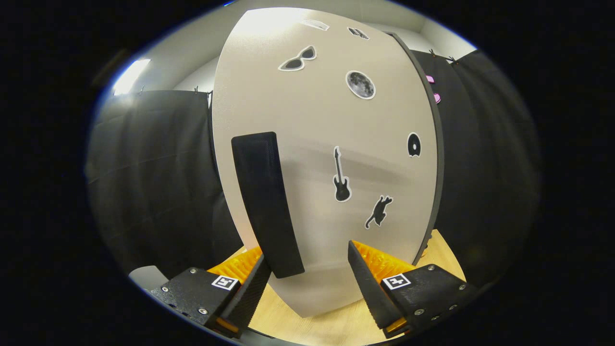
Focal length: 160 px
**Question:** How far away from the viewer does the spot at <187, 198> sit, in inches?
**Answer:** 28.2 inches.

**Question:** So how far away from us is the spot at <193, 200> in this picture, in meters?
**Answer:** 0.747 meters.

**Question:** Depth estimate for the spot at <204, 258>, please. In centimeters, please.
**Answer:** 71.9 centimeters.

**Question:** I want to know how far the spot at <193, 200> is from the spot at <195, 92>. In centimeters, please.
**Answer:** 85.9 centimeters.

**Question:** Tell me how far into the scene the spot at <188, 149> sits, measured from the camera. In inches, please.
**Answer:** 28.7 inches.

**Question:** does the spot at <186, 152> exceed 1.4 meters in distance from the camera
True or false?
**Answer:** False.

